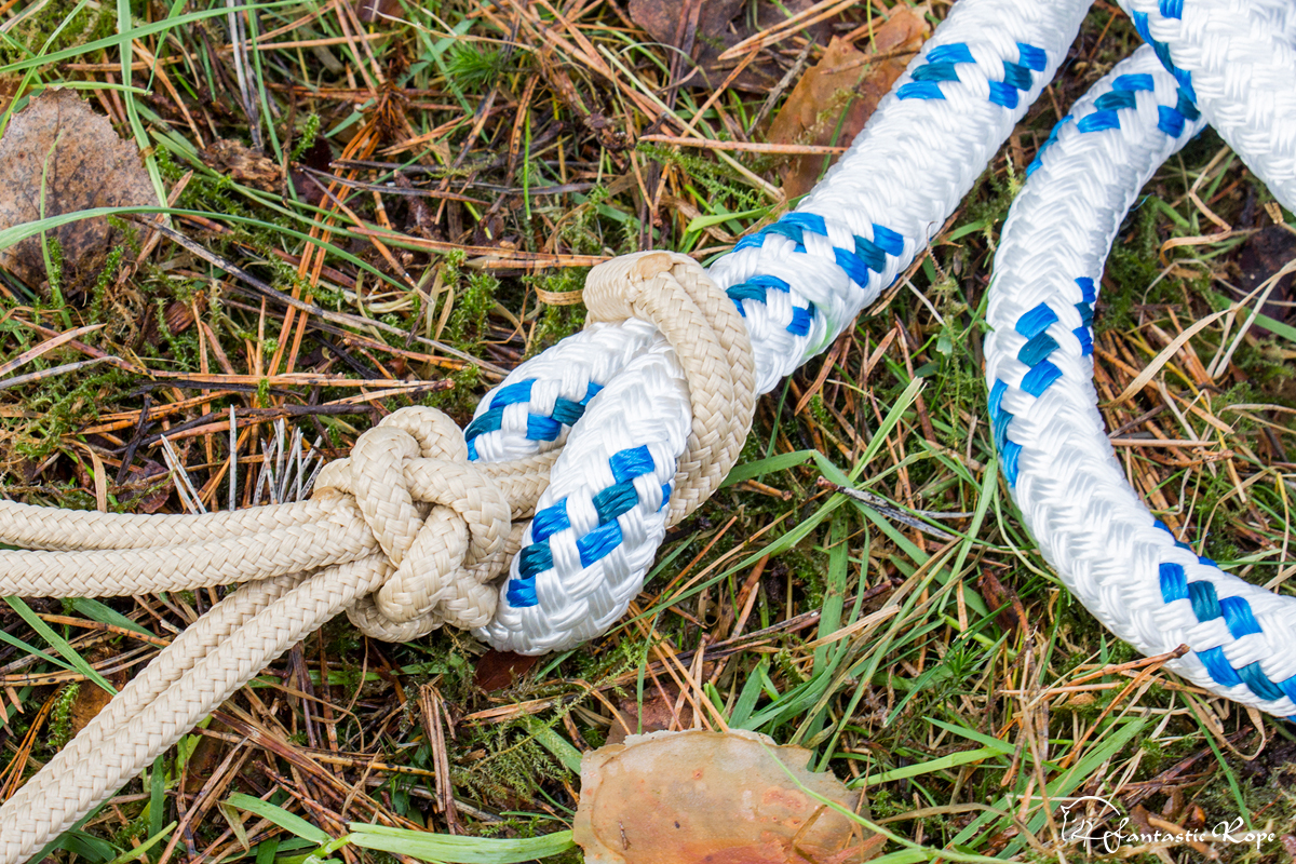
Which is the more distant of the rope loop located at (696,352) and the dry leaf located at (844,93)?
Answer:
It's the dry leaf.
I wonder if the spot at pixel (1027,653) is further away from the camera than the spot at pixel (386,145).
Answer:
No.
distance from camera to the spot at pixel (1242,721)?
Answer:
About 23.3 centimetres.
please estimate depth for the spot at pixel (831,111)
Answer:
I'd estimate 26.2 centimetres.
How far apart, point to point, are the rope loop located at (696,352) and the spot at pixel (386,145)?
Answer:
approx 9.7 centimetres
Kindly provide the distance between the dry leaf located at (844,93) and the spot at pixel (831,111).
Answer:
The distance is about 0.5 centimetres.
